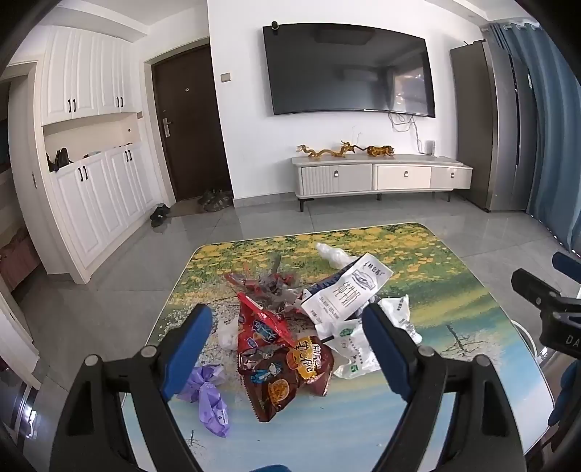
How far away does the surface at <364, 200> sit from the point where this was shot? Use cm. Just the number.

190.9

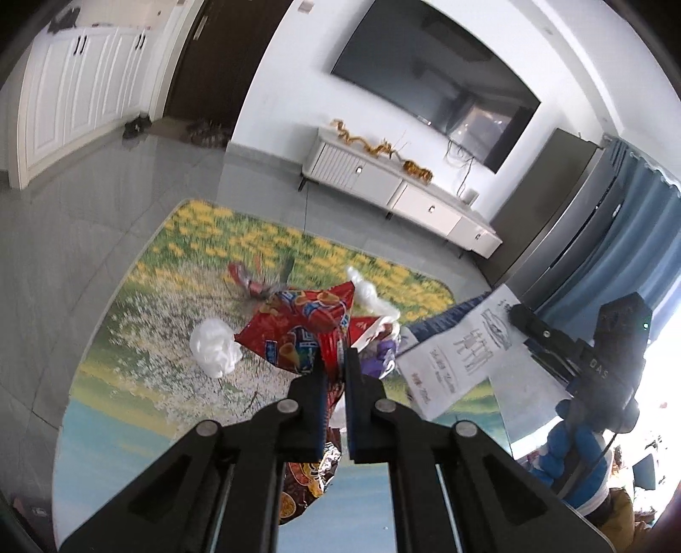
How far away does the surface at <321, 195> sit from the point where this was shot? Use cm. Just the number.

175.7

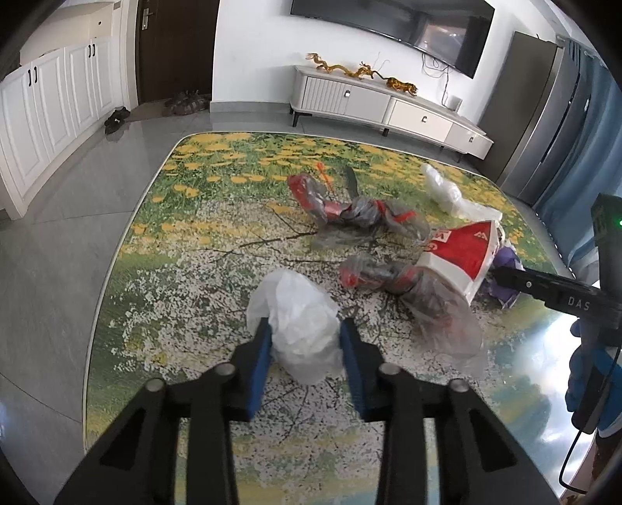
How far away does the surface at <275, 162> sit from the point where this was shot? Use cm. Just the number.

24.3

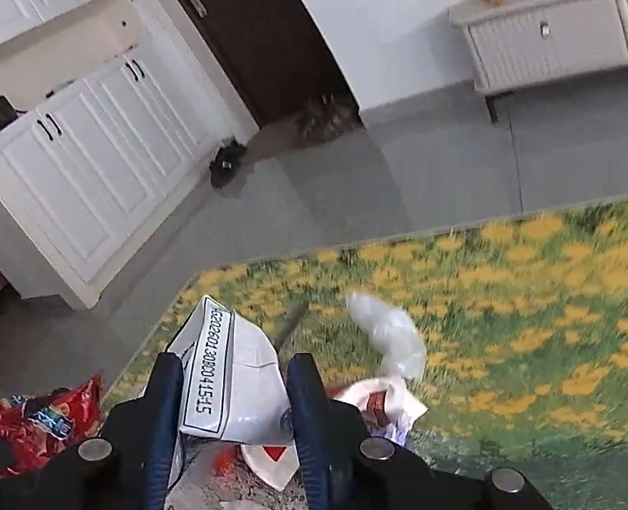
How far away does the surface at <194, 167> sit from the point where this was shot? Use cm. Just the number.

257.6

